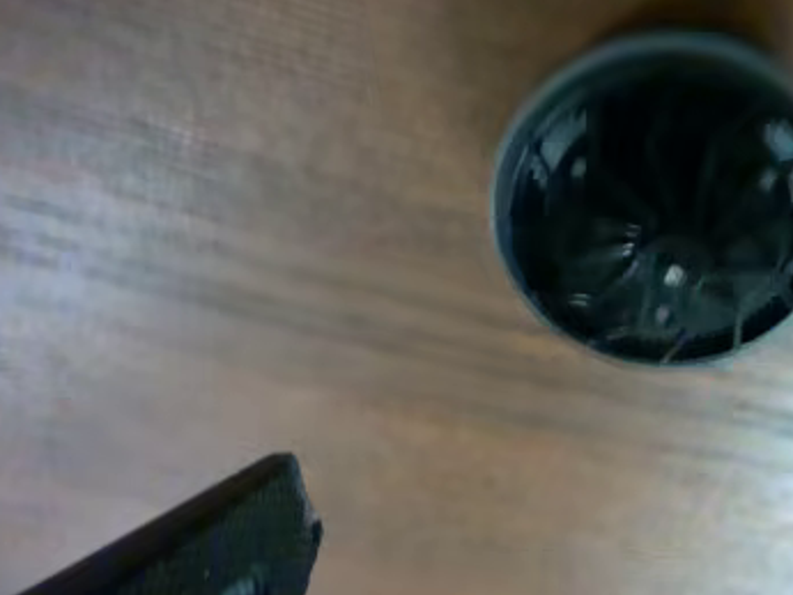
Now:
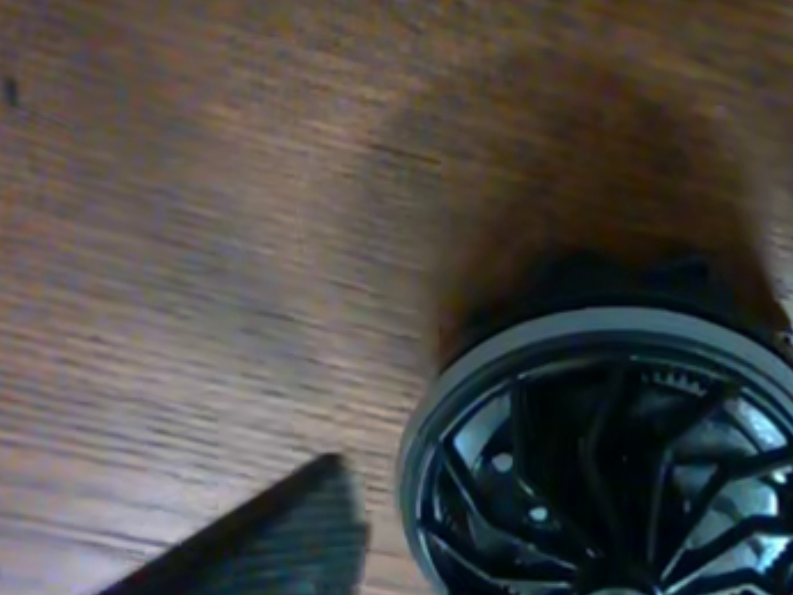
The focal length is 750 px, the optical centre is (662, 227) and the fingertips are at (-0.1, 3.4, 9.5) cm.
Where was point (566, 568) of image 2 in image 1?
[631, 227]
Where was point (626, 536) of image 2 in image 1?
[678, 208]
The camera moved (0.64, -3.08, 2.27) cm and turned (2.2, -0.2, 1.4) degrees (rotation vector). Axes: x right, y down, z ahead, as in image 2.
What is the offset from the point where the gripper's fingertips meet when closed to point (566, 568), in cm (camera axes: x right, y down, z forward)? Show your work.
Same point in image 1: (631, 227)
Lens distortion: small
Without the rotation = (631, 227) rotated by (-2.2, 0.2, -1.4) degrees = (634, 257)
Shift in y = 257 − 568 = -311 px
Pixels from centre = 257 − 227 = 30 px
Depth = (focal length × move down − pixels from centre × move ahead) ÷ shift = (750 × (-3.08) − 30 × 2.27) ÷ (-311) = (-2310 − 68.1) ÷ (-311) = -2378.1 ÷ (-311) = 7.6 cm
Right of the camera = (x − centre x) × depth ÷ focal length = (566 − 662) × 7.6 ÷ 750 = -1.0 cm
Down from the camera = (y − centre y) × depth ÷ focal length = (568 − 227) × 7.6 ÷ 750 = 3.5 cm
Offset = (right, down, depth) − fingertips = (-1.0, 3.5, 7.6) − (-0.1, 3.4, 9.5) = (-0.9, 0.1, -1.9) cm
Would the fingertips close on that exact spot? yes
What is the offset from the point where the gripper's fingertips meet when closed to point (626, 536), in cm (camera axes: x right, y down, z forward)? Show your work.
Same point in image 1: (678, 208)
Lens distortion: small
Without the rotation = (678, 208) rotated by (-2.2, 0.2, -1.4) degrees = (680, 236)
Shift in y = 236 − 536 = -300 px
Pixels from centre = 236 − 227 = 9 px
Depth = (focal length × move down − pixels from centre × move ahead) ÷ shift = (750 × (-3.08) − 9 × 2.27) ÷ (-300) = (-2310 − 20.43) ÷ (-300) = -2330.43 ÷ (-300) = 7.8 cm
Right of the camera = (x − centre x) × depth ÷ focal length = (626 − 662) × 7.8 ÷ 750 = -0.4 cm
Down from the camera = (y − centre y) × depth ÷ focal length = (536 − 227) × 7.8 ÷ 750 = 3.2 cm
Offset = (right, down, depth) − fingertips = (-0.4, 3.2, 7.8) − (-0.1, 3.4, 9.5) = (-0.3, -0.2, -1.7) cm
Would the fingertips close on that exact spot? yes
